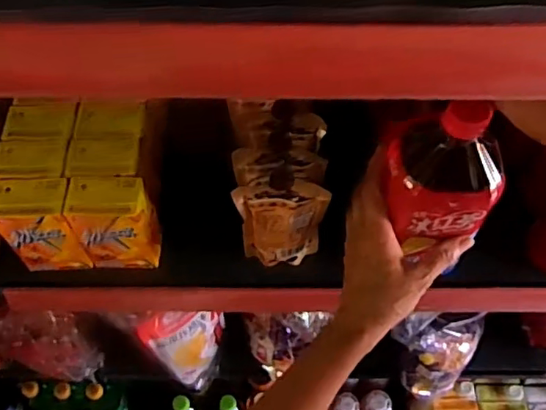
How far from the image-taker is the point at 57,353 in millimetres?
815

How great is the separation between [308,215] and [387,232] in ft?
0.24

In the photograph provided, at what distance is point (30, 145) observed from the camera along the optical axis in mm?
530

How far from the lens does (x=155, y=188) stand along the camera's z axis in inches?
23.63

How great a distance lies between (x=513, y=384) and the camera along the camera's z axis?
3.685 feet

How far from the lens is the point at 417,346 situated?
80.3 cm

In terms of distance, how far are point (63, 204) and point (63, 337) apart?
39.1 centimetres

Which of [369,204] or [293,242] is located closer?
[369,204]

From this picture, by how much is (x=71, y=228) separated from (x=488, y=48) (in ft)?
1.23

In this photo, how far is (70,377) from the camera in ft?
2.88

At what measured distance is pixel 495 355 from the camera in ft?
3.03

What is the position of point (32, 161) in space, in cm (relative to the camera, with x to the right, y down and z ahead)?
(-22.6, -4.1, 52.2)

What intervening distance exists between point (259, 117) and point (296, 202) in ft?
0.29

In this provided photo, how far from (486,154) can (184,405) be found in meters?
0.89

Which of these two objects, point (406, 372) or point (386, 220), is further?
point (406, 372)

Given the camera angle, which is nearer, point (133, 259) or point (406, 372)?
point (133, 259)

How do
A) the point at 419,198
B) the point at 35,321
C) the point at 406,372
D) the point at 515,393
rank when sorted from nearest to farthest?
the point at 419,198 < the point at 35,321 < the point at 406,372 < the point at 515,393

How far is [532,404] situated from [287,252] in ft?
2.76

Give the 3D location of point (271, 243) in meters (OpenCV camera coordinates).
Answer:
(-0.002, 0.037, 0.531)

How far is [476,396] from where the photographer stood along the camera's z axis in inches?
44.09

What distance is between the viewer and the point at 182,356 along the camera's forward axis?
31.93 inches

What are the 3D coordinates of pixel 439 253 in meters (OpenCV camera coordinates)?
(0.143, 0.042, 0.478)

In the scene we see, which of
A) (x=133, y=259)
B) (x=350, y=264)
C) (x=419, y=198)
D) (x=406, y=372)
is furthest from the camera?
(x=406, y=372)
